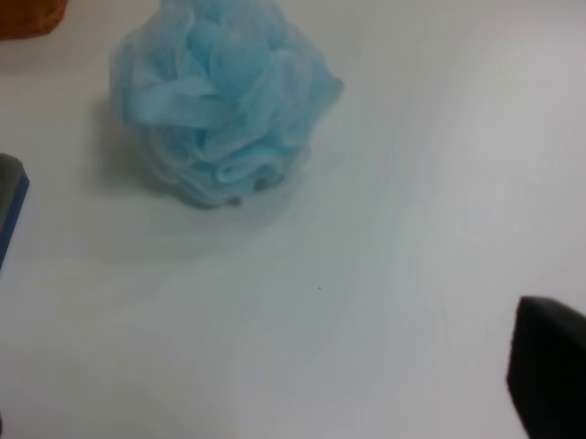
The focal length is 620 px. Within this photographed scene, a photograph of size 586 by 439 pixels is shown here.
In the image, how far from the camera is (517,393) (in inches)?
4.37

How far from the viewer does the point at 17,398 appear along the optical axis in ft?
0.802

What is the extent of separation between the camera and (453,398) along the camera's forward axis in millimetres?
88

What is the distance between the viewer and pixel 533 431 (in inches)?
3.14

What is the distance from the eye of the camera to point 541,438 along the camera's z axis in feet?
0.256

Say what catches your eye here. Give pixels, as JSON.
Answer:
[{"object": "pouf", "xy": [224, 132]}]

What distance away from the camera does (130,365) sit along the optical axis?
0.828 ft
